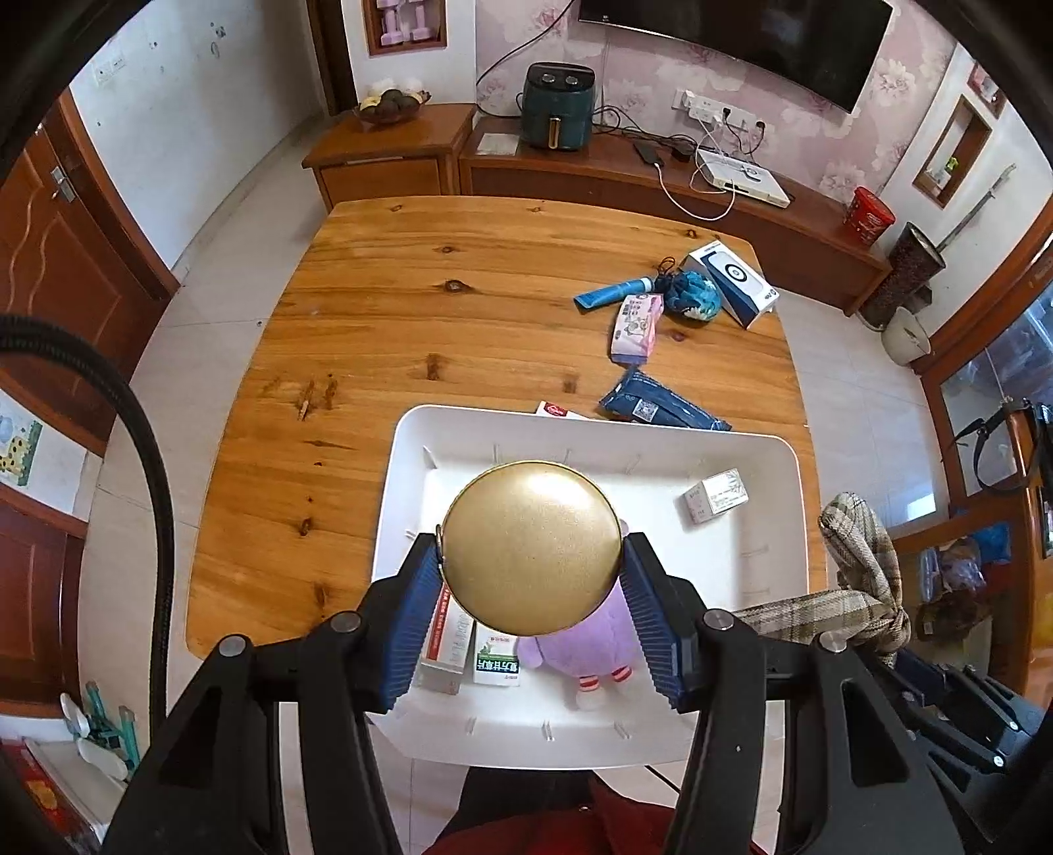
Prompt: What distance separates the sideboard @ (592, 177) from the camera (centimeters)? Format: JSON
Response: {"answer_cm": 101.0}

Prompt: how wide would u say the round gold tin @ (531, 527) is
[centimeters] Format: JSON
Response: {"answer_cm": 5.3}

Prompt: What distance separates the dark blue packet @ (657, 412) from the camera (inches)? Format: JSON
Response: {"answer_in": 13.4}

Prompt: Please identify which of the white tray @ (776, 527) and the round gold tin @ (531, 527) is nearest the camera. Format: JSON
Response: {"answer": "round gold tin"}

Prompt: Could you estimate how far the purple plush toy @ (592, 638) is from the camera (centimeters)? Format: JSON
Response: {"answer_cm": 23.6}

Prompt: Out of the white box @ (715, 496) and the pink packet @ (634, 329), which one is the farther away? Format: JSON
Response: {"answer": "pink packet"}

